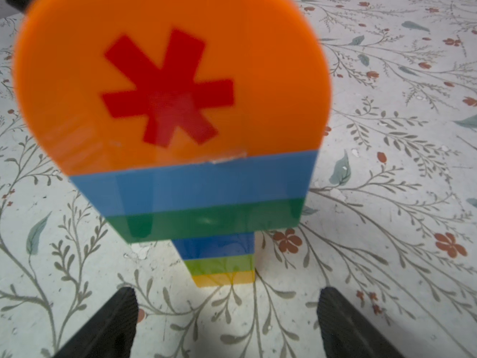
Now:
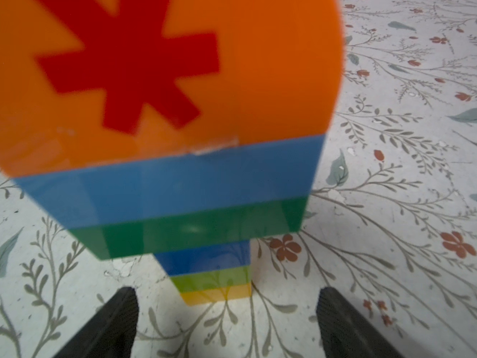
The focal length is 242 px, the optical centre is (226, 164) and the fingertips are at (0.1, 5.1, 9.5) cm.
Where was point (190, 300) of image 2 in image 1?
[200, 282]
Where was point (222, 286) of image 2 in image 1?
[228, 271]
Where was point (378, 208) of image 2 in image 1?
[377, 207]
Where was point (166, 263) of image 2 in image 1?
[181, 248]
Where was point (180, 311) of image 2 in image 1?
[190, 291]
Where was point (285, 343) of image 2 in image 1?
[283, 324]
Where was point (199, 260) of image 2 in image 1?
[209, 248]
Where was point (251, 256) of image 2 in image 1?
[255, 247]
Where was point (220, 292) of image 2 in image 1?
[226, 276]
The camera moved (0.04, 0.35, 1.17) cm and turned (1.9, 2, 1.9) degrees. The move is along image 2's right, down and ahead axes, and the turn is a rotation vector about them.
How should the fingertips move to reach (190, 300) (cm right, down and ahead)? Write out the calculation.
Same point in image 1: (200, 282)
Lens distortion: small
Without the rotation = (200, 282) rotated by (-1.9, -2, -1.9) degrees = (195, 294)
Disparity in y = 294 - 300 = -6 px, too small to triangulate
Depth ≈ 11.2 cm
Right of the camera ≈ -1.7 cm
Down from the camera ≈ 5.9 cm
From the fingertips = (right, down, depth) - fingertips = (-1.7, 5.9, 11.2) - (0.1, 5.1, 9.5) = (-1.8, 0.8, 1.7) cm
Between the fingers? maybe
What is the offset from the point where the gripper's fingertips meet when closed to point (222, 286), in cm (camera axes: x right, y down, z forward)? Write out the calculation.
Same point in image 1: (228, 271)
Lens distortion: small
Without the rotation = (228, 271) rotated by (-1.9, -2, -1.9) degrees = (223, 281)
Disparity in y = 281 - 286 = -5 px, too small to triangulate
Depth ≈ 10.4 cm
Right of the camera ≈ -0.2 cm
Down from the camera ≈ 4.9 cm
From the fingertips = (right, down, depth) - fingertips = (-0.2, 4.9, 10.4) - (0.1, 5.1, 9.5) = (-0.3, -0.2, 0.9) cm
Between the fingers? maybe
